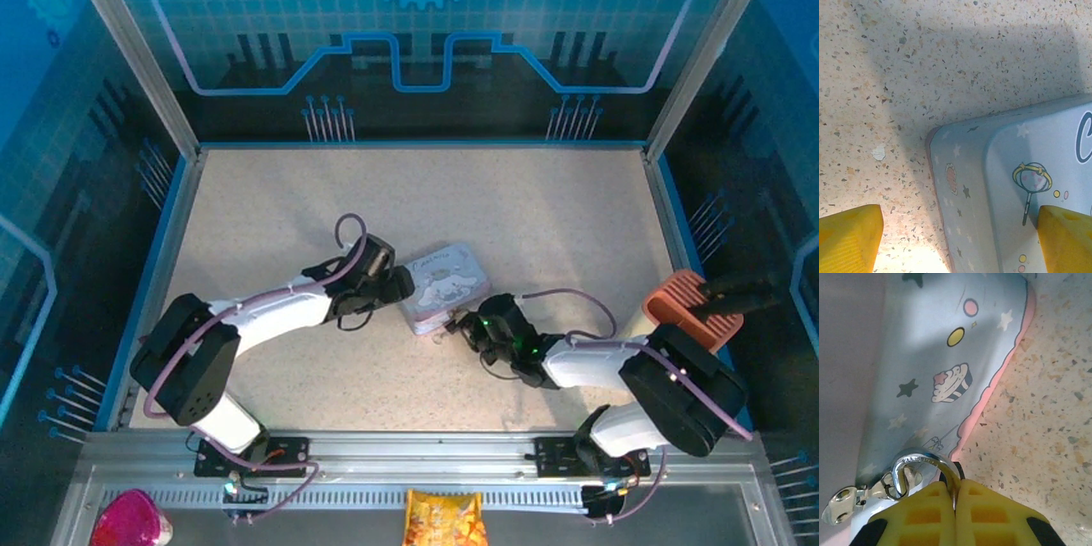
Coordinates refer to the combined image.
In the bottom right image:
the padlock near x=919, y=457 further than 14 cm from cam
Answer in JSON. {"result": false}
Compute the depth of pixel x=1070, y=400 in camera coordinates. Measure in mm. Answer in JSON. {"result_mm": 77}
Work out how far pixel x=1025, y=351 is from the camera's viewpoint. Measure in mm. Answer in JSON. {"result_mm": 86}
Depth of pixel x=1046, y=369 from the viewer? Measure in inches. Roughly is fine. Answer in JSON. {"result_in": 3}
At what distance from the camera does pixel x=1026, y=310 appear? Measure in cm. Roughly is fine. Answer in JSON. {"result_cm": 8}
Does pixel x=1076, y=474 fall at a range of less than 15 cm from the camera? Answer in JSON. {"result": true}
